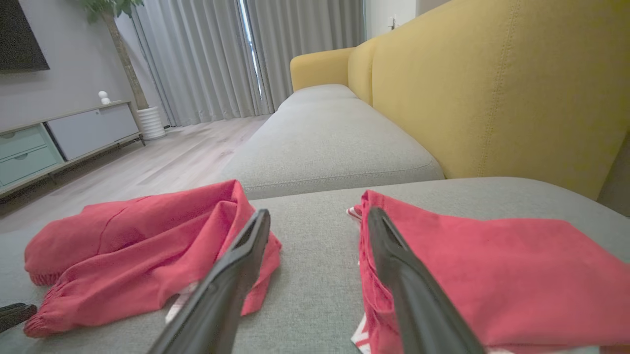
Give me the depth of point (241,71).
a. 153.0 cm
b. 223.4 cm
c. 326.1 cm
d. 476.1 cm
c
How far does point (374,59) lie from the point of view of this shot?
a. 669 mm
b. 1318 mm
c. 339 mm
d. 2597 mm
b
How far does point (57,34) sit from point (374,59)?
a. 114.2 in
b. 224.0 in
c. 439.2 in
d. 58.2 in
a
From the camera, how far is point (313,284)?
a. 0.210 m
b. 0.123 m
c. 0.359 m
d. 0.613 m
a
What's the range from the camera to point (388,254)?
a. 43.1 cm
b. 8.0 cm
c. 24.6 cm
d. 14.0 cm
b
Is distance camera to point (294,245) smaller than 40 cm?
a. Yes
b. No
a
